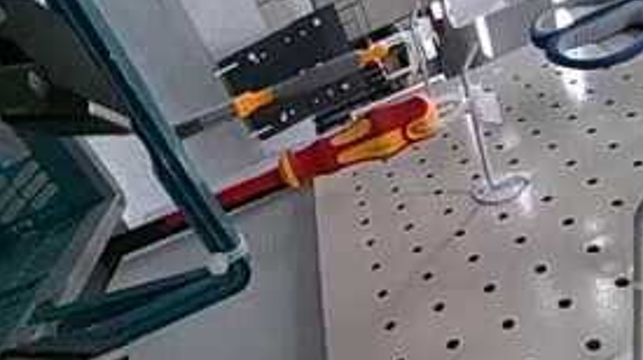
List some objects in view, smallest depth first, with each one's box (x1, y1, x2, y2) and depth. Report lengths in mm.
- white metal hook: [442, 42, 531, 206], 344 mm
- orange black screwdriver: [175, 42, 390, 138], 462 mm

